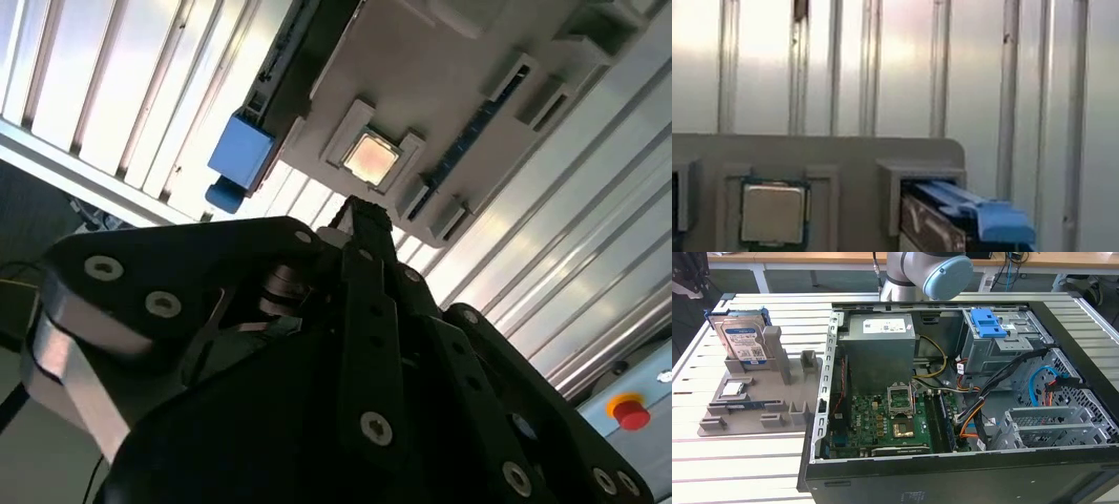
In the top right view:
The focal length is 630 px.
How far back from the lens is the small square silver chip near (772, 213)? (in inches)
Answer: about 13.1 in
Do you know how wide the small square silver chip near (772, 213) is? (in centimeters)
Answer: about 3.3 cm
